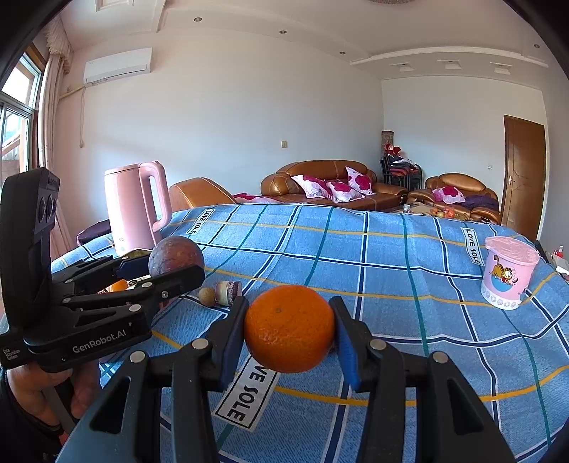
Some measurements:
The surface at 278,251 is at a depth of 15.6 in.
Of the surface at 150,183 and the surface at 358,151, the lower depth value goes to the surface at 150,183.
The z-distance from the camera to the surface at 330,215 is 17.6 in.
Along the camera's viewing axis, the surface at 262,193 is 104.6 in out.
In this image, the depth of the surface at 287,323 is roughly 3.6 in.
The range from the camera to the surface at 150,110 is 65.5 in.
